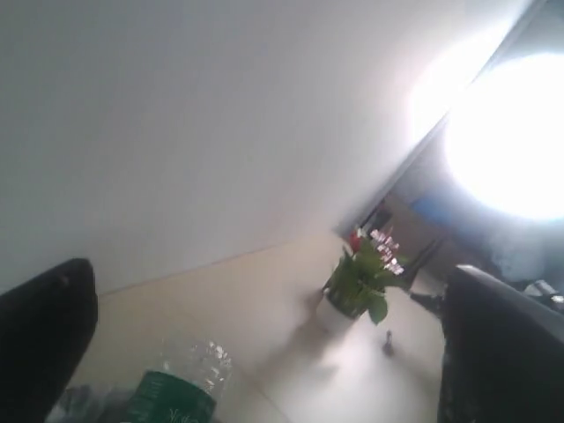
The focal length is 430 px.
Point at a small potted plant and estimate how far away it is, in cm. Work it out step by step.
Position in the image: (355, 288)
Edges: (334, 271), (384, 295)
Size in the image = √((384 - 334)² + (295 - 271)²) = 55 px
Physical size ≈ 14.9 cm
Depth = focal length · physical size / size in the image = 430 · 14.9 / 55 = 116.5 cm
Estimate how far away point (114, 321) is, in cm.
77.2
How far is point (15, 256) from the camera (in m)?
0.57
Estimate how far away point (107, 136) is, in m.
0.55
